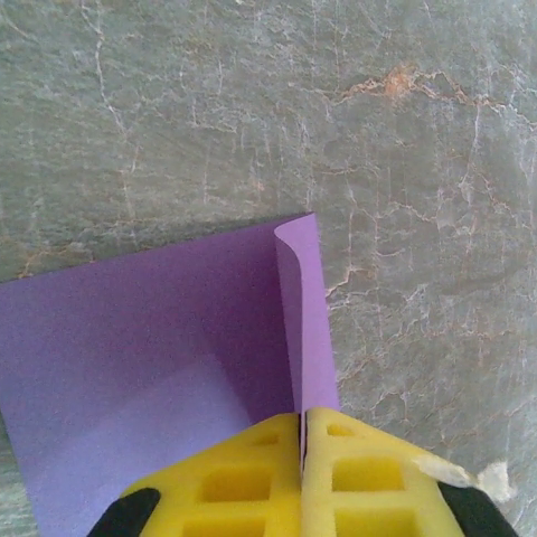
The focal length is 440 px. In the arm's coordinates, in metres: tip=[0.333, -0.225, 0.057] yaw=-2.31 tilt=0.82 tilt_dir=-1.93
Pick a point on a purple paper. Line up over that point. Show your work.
Purple paper: at (129, 363)
Going straight down, the gripper lands at: (209, 376)
Offset right in the image ≈ -0.021 m
Offset up in the image ≈ 0.010 m
Image right, in the arm's axes = (cos(yaw), sin(yaw)) = (cos(-2.31), sin(-2.31)) = (-0.674, -0.739)
Image up, in the arm's axes = (-sin(yaw), cos(yaw)) = (0.739, -0.674)
Move = offset right * image right + offset up * image up = -0.021 * (-0.674, -0.739) + 0.010 * (0.739, -0.674) = (0.022, 0.009) m
Goal = tip + move = (0.333, -0.225) + (0.022, 0.009) = (0.355, -0.216) m
Length of the move = sqrt(0.022^2 + 0.009^2) = 0.024 m
Lined up before the move (within 0.02 m)? 0.024 >= 0.02, so no
